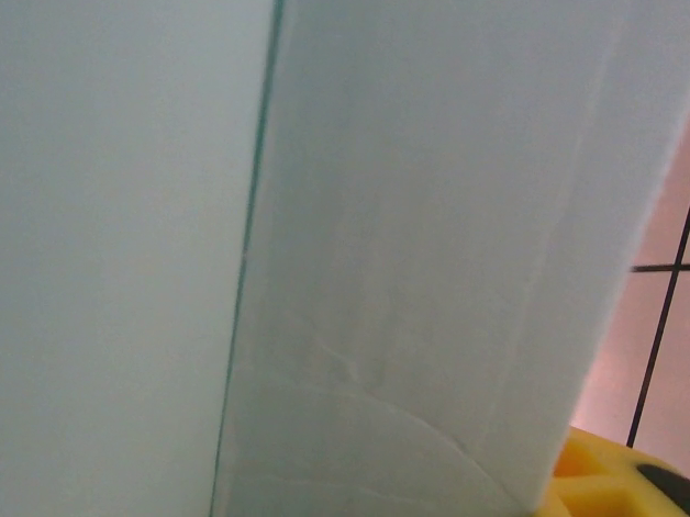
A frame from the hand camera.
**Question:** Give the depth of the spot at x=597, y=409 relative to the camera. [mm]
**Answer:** About 232mm.

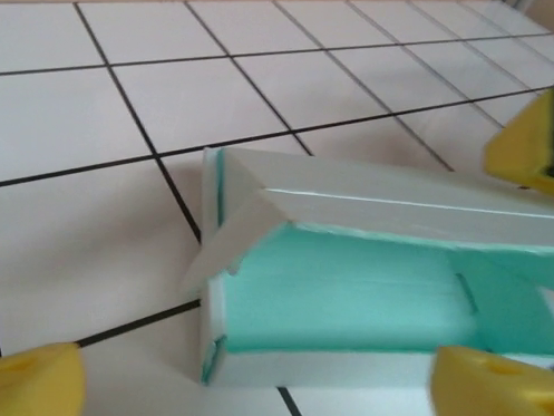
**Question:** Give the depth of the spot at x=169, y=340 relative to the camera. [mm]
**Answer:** About 187mm.

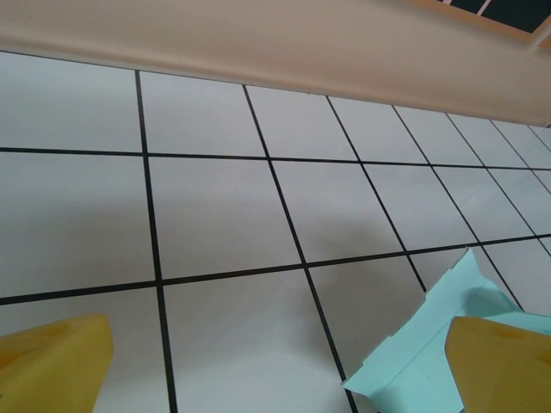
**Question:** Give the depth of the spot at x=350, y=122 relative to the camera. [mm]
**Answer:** About 371mm.

